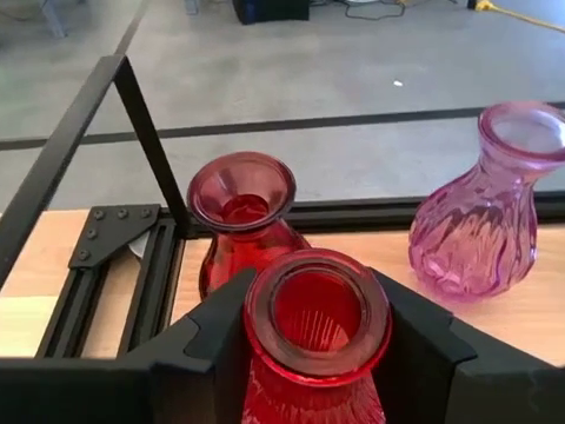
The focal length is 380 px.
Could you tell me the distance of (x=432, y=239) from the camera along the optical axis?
199 mm

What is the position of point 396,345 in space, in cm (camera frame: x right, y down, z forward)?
(2.3, 2.8, 7.9)

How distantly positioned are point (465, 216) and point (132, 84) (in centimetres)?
16.6

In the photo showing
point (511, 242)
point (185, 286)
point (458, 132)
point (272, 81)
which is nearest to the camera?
point (511, 242)

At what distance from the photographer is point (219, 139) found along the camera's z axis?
64.81 inches

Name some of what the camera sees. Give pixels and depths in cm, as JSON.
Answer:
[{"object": "red vase", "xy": [239, 220], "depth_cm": 15.1}]

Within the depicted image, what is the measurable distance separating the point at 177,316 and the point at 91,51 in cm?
249.4

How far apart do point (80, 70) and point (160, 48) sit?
46.3 cm

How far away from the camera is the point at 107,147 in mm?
1667

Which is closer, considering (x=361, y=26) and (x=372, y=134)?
(x=372, y=134)

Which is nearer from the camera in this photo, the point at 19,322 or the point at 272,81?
the point at 19,322

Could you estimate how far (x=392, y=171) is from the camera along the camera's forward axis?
147.0cm

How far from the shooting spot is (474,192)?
0.579 ft

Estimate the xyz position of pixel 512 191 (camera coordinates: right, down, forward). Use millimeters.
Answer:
(98, -9, 165)

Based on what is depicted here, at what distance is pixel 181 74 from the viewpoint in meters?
1.991

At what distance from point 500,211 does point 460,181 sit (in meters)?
0.022

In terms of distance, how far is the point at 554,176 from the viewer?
140.7cm

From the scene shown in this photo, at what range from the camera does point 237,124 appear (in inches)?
66.94
